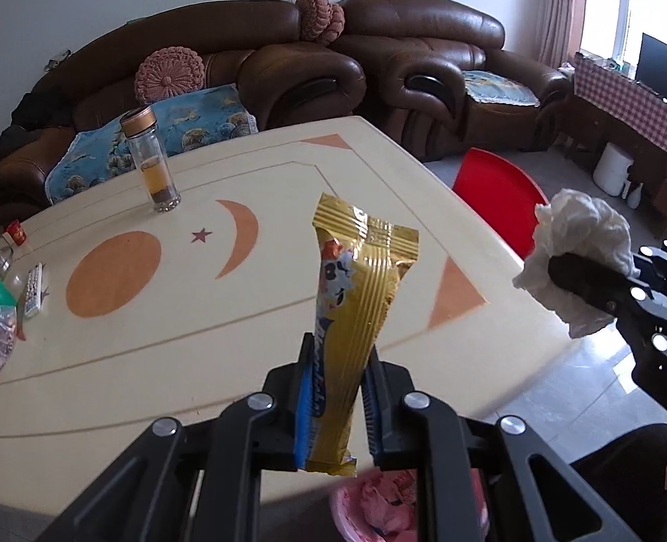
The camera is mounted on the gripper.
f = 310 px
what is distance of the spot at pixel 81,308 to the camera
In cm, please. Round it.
38
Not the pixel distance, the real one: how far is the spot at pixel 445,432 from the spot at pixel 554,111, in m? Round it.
2.27
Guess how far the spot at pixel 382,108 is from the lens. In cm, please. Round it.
127
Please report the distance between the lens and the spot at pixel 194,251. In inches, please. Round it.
18
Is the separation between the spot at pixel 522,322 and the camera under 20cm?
no
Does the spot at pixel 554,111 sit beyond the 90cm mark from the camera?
yes
